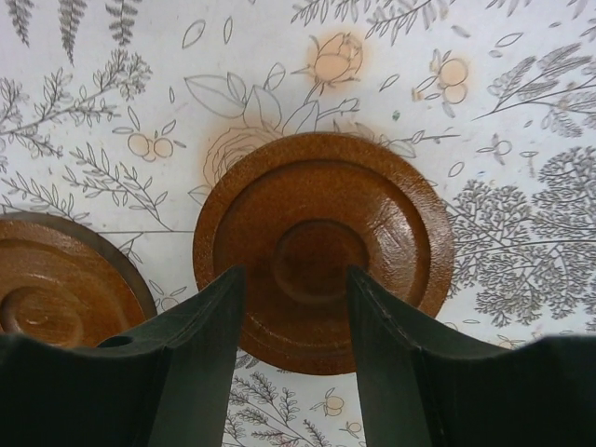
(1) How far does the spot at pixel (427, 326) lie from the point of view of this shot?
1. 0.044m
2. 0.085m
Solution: 2
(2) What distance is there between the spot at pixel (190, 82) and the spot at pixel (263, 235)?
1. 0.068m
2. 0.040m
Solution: 1
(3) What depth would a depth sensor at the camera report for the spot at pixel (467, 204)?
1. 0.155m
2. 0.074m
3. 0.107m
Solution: 1
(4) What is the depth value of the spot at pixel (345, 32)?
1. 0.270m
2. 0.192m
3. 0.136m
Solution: 3
